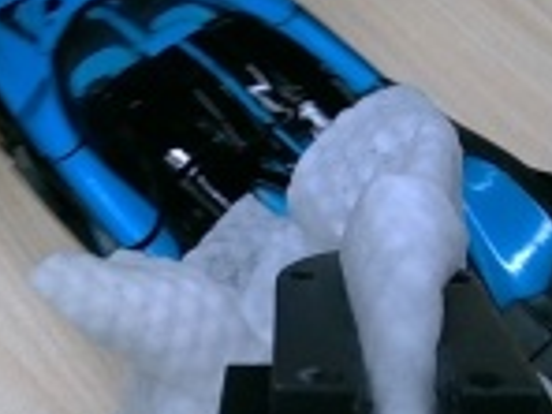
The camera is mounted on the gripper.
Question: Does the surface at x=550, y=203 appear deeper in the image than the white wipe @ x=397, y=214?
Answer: Yep.

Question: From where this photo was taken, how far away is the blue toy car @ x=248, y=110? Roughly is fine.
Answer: ~15 centimetres.

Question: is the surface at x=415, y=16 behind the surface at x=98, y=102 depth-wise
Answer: Yep.

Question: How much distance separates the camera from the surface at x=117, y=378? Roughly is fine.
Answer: ~15 centimetres.

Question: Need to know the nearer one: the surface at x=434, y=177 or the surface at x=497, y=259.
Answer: The surface at x=434, y=177.

